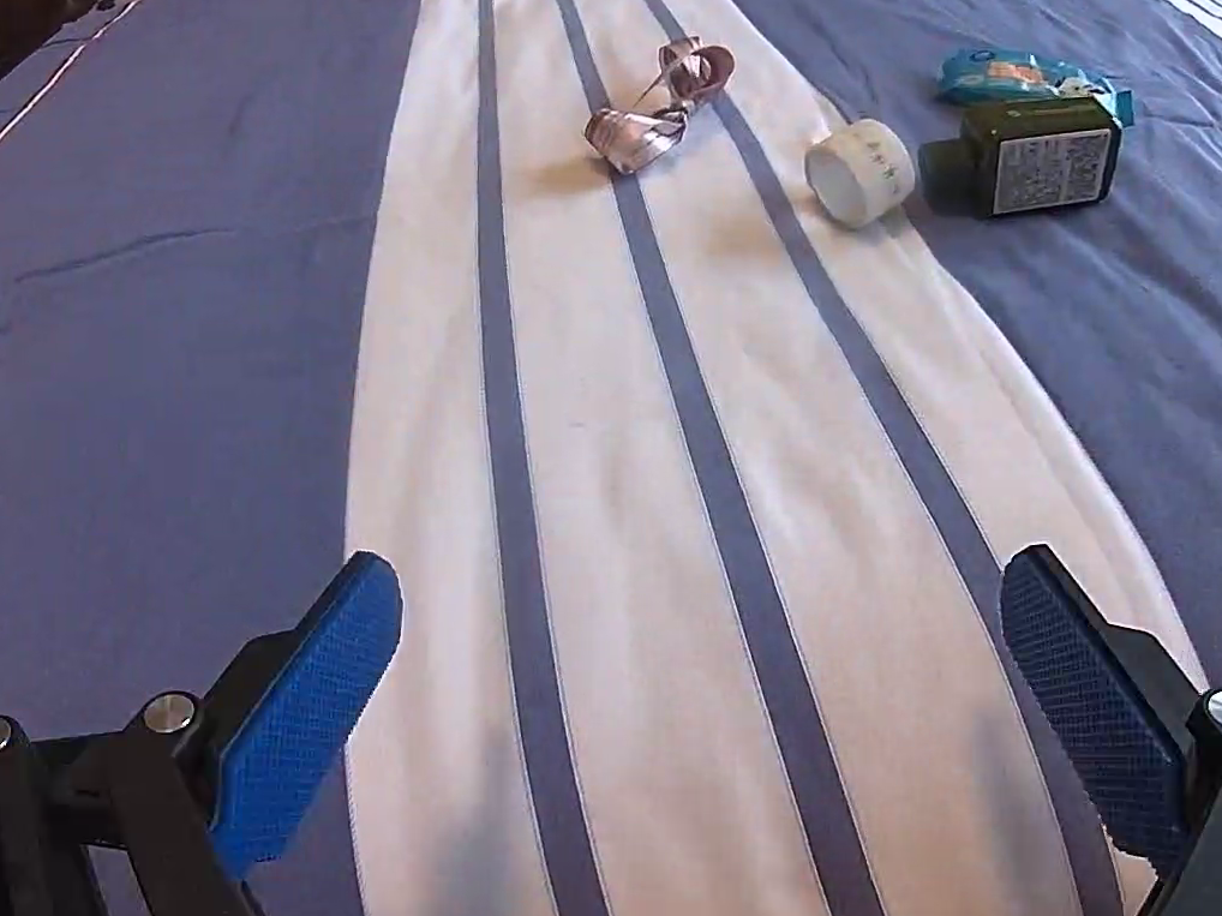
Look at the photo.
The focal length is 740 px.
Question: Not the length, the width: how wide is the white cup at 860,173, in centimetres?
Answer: around 3.7 centimetres

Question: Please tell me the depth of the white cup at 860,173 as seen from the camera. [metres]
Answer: around 0.246 metres

